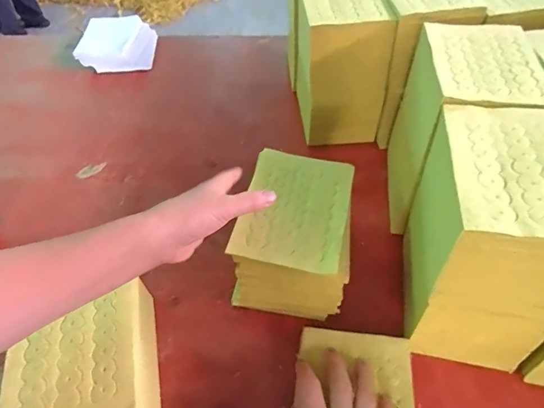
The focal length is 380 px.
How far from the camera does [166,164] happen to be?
648mm

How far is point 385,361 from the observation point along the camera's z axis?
16.27 inches

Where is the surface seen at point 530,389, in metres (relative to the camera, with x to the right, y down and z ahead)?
(0.279, 0.200, 0.412)

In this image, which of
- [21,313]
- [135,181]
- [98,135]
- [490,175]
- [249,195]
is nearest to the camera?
[21,313]

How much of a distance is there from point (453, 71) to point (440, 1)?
16.2 centimetres

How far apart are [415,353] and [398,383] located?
0.177 ft

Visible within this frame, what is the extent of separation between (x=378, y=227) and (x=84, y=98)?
0.637 metres

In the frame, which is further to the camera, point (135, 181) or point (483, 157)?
point (135, 181)

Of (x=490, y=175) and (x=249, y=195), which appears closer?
(x=490, y=175)

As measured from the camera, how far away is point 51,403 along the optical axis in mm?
335

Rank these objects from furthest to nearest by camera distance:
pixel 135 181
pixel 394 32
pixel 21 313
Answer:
pixel 135 181 > pixel 394 32 > pixel 21 313

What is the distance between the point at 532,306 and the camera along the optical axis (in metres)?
0.347

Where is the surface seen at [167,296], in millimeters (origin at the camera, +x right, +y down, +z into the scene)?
(-135, 119, 493)

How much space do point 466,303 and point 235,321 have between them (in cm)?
26.3

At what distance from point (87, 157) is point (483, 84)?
611 mm

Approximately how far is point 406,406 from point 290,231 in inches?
8.30

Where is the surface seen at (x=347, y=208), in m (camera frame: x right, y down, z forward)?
(0.087, 0.005, 0.438)

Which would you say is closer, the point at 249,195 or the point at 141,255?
the point at 141,255

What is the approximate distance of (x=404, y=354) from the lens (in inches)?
16.30

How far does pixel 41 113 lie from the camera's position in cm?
75.2

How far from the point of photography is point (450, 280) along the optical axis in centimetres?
33.7

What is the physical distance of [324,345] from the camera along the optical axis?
42.8cm

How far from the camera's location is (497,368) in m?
0.423
